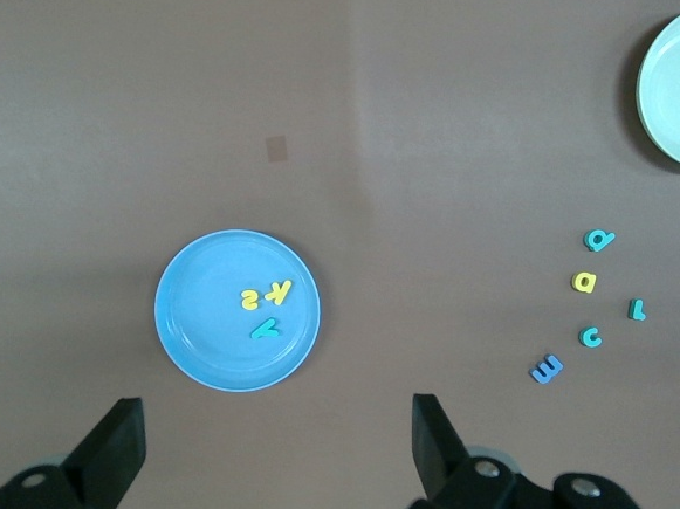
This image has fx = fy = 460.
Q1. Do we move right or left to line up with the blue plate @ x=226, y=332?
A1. Left.

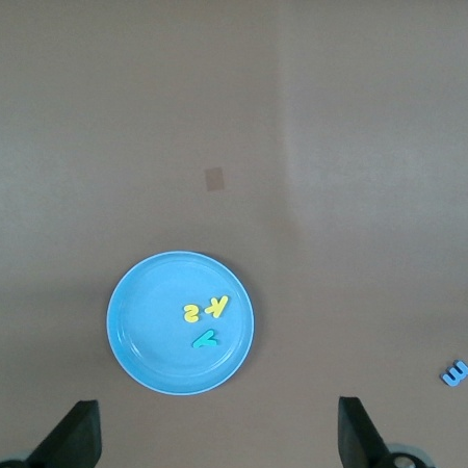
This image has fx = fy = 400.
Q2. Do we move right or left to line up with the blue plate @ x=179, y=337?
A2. Left.

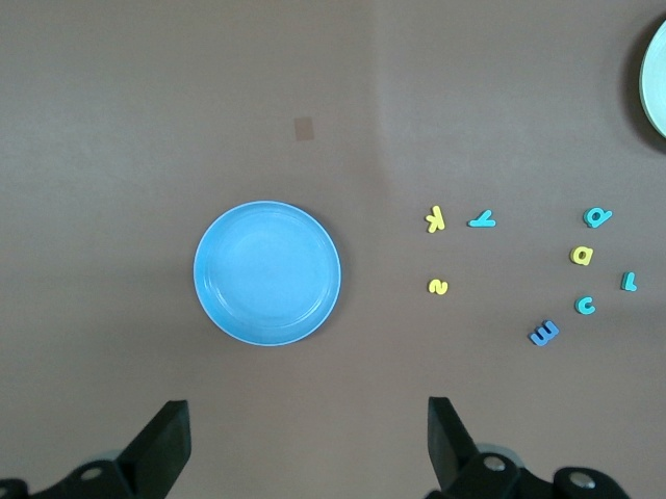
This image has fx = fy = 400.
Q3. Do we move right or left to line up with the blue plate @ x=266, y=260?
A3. Left.

